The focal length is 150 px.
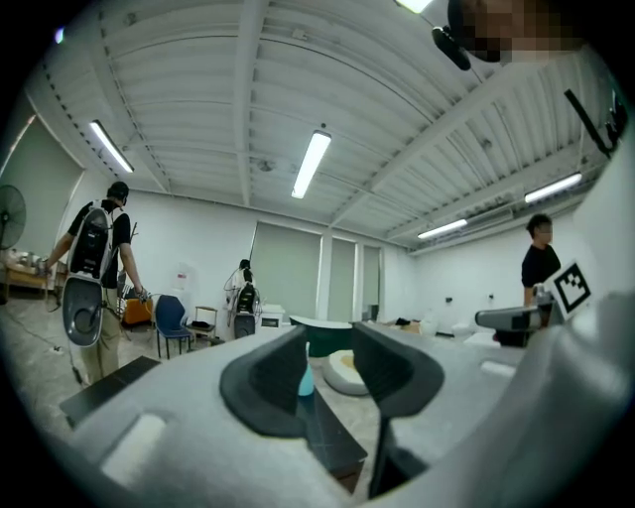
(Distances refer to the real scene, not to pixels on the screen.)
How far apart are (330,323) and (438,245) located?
150.28 inches

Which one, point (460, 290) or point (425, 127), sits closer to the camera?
point (425, 127)

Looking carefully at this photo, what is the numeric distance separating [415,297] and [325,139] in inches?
197.56

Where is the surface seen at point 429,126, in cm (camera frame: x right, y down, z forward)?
(122.0, -143.3, 120.8)

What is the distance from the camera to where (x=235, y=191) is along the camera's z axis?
9.095 feet

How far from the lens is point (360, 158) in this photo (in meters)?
1.90

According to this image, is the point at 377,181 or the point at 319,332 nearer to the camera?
the point at 377,181

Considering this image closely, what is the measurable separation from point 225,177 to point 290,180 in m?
1.24

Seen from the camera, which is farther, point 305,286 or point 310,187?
point 305,286

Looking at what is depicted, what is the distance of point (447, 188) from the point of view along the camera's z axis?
2.12 metres

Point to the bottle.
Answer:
(306, 383)

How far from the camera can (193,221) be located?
255.2 centimetres

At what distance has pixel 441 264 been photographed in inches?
152.95

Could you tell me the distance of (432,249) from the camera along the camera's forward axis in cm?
404.0

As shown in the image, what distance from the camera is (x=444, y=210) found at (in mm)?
2649

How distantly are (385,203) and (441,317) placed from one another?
12.037 ft

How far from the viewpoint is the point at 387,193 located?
256.9 centimetres

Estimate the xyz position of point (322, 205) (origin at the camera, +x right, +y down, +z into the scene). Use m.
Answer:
(-0.008, -0.970, 3.183)
